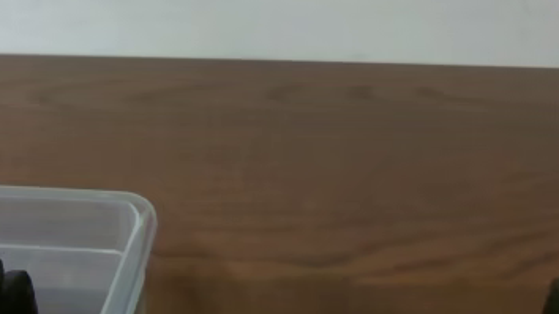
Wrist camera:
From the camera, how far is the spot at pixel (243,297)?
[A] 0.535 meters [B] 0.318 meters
B
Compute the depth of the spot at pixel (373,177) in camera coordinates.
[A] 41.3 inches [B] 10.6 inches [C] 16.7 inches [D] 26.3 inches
C
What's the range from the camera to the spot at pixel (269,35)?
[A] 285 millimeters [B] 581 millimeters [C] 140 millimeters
B
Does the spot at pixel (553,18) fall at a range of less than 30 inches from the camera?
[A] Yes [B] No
A
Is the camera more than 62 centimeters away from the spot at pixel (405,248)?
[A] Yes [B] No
B
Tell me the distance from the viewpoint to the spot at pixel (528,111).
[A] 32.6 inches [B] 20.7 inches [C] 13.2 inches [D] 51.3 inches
B
